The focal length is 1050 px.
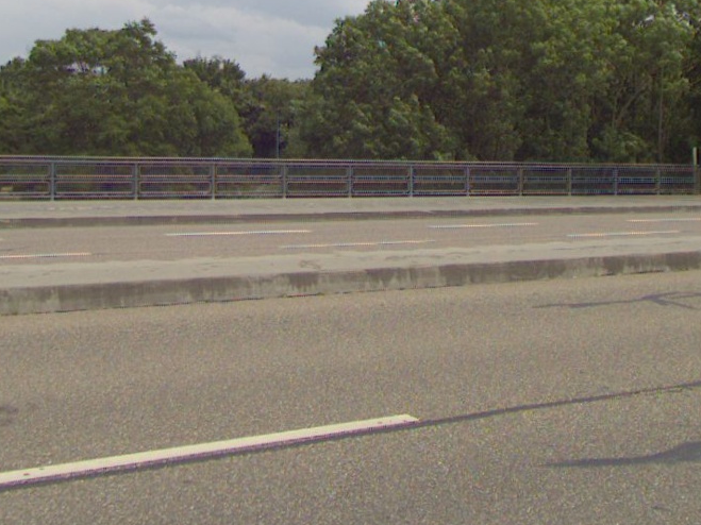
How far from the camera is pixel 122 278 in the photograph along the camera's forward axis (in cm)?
852

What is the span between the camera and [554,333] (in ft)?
26.9

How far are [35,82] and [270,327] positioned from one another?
67891mm

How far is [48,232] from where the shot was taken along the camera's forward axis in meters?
16.6

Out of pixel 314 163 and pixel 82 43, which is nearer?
pixel 314 163

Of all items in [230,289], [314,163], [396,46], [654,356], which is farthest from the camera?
[314,163]

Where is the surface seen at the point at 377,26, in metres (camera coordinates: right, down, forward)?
(0.87, -7.66, 35.06)

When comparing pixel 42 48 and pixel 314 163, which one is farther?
pixel 42 48

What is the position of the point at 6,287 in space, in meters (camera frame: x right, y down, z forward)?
(-2.65, 0.19, 7.92)

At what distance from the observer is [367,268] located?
1003 cm

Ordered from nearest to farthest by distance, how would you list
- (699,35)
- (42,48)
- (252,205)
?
(252,205), (699,35), (42,48)

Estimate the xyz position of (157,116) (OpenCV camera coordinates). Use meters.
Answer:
(-12.62, -9.11, 67.18)

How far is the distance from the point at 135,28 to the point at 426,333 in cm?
6531

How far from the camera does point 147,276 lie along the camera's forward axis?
8.77m

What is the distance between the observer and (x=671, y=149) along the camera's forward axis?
4077 cm

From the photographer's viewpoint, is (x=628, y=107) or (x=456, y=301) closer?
(x=456, y=301)

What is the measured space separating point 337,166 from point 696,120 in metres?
16.8

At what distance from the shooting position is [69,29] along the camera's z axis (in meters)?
68.0

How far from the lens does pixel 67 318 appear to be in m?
7.93

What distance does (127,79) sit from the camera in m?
70.9

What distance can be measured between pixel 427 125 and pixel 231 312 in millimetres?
25785

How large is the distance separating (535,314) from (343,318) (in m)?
1.74

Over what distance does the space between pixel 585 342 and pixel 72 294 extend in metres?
3.94
